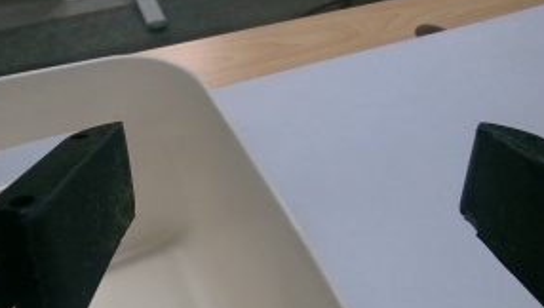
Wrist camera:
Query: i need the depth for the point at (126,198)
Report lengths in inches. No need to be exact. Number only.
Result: 4
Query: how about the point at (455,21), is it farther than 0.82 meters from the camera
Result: no
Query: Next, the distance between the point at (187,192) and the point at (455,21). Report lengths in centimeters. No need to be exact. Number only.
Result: 47
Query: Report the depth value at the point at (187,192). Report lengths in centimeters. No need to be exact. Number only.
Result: 25
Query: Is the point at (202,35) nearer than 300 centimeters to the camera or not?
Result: yes
